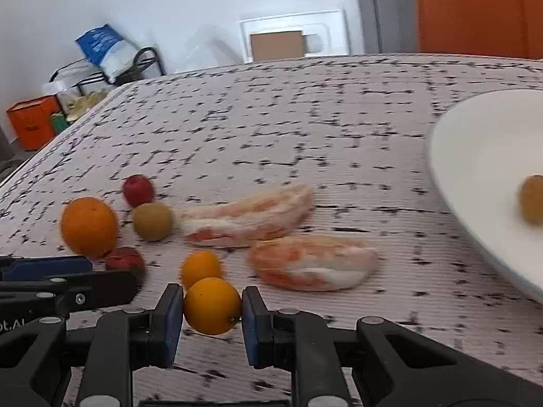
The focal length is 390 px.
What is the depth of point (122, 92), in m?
0.536
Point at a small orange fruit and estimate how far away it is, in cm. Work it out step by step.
Location: (210, 304)
Edge pixels: (192, 286), (232, 326)
Apparent size = √((232 - 192)² + (326 - 286)²) = 57 px
Actual size ≈ 2.0 cm
Distance from the camera = focal length · actual size / apparent size = 390 · 2.0 / 57 = 13.7 cm
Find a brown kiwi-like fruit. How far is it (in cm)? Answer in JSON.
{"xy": [537, 196], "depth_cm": 15.8}
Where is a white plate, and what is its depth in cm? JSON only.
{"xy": [494, 140], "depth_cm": 21.0}
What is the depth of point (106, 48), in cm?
176.8
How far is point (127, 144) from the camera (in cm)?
38.2
